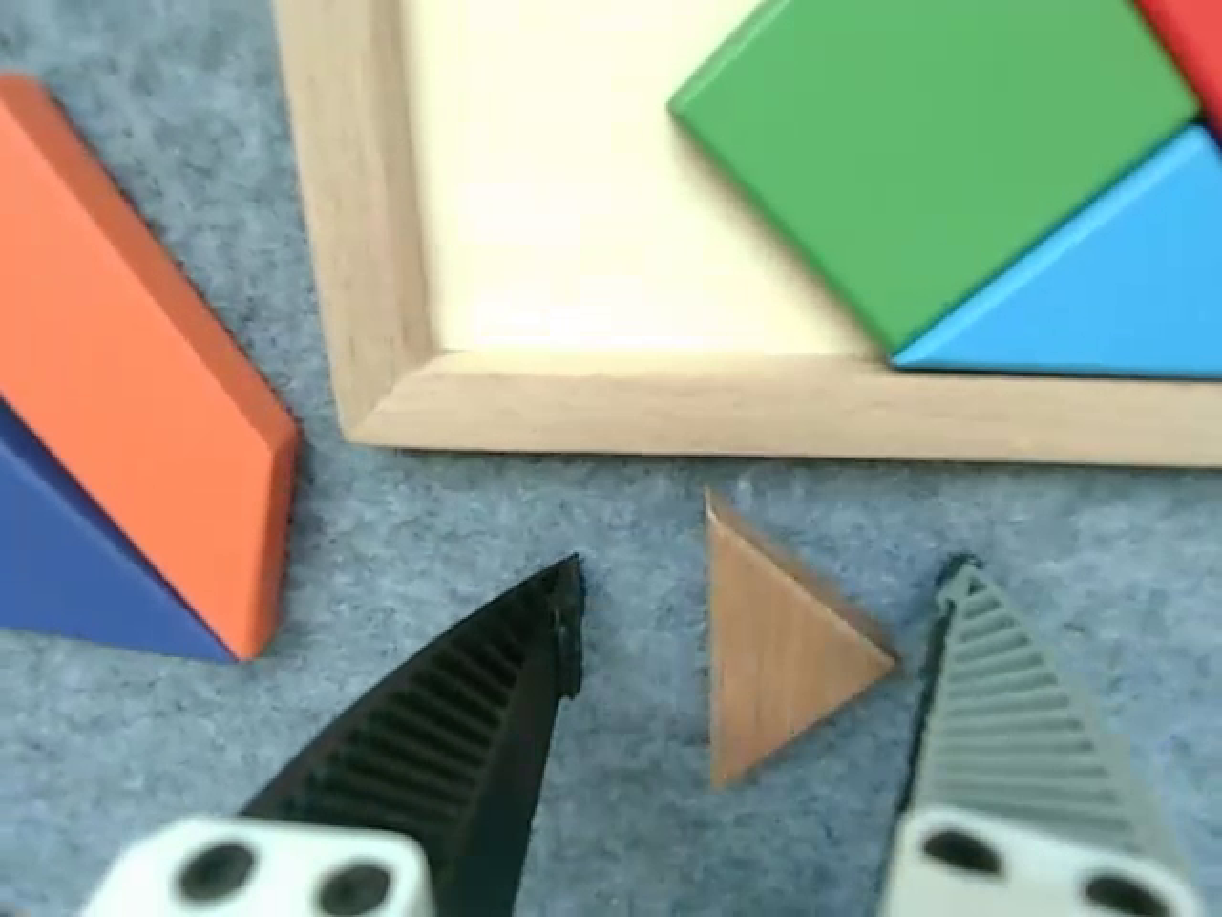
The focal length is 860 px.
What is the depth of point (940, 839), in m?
0.073
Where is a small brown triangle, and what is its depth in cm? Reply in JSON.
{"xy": [776, 650], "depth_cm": 11.6}
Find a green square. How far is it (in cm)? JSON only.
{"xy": [936, 151], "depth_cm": 8.5}
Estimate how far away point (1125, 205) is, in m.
0.086
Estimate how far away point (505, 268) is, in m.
0.099
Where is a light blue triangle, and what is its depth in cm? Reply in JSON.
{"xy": [1108, 285], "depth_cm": 9.0}
